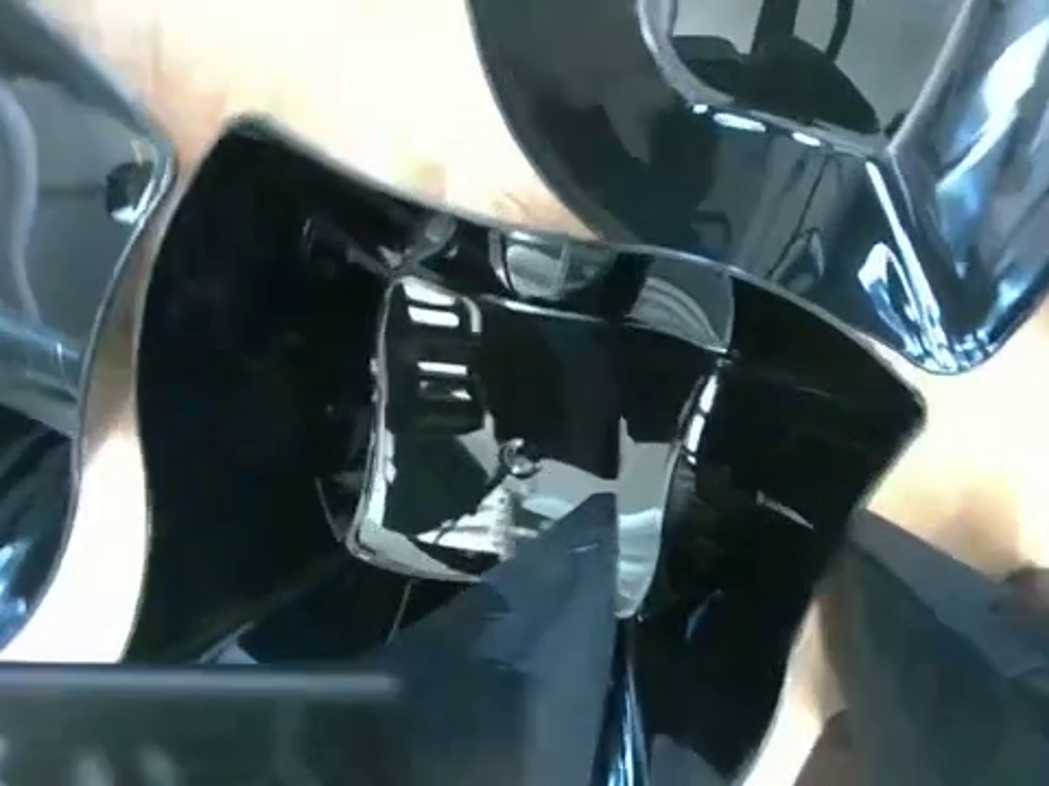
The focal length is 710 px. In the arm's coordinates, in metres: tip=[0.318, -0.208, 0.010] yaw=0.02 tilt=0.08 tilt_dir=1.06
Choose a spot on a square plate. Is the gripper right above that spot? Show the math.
Square plate: pixel (492, 418)
Going straight down, the gripper lands at: (692, 523)
Offset right in the picture: about -0.030 m
Offset up in the picture: about 0.019 m
Picture right, in the arm's axes = (cos(yaw), sin(yaw)) = (cos(0.02), sin(0.02)) = (1.000, 0.020)
Picture up, in the arm's axes = (-sin(yaw), cos(yaw)) = (-0.020, 1.000)
Move = offset right * picture right + offset up * picture up = -0.030 * (1.000, 0.020) + 0.019 * (-0.020, 1.000) = (-0.030, 0.018) m
New position = tip + move = (0.318, -0.208) + (-0.030, 0.018) = (0.288, -0.190) m
Length of the move = sqrt((-0.030)^2 + 0.018^2) = 0.035 m
Lined up (within 0.02 m)? 0.035 >= 0.02, so no
